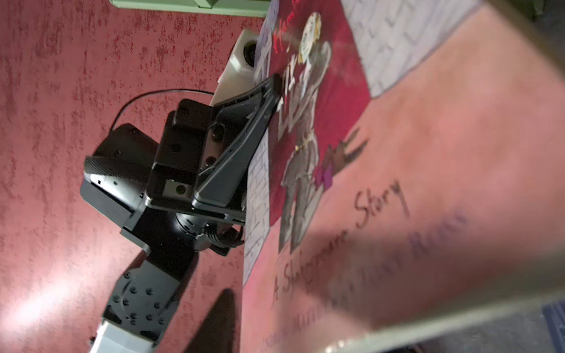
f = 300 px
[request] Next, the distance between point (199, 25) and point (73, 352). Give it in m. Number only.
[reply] 0.704
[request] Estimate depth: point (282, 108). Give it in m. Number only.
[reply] 0.141
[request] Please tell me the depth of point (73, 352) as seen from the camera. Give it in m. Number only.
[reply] 0.709
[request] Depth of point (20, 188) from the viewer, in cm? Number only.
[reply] 65.7
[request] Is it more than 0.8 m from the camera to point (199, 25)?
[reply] No.
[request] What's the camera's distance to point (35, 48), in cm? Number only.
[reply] 61.3
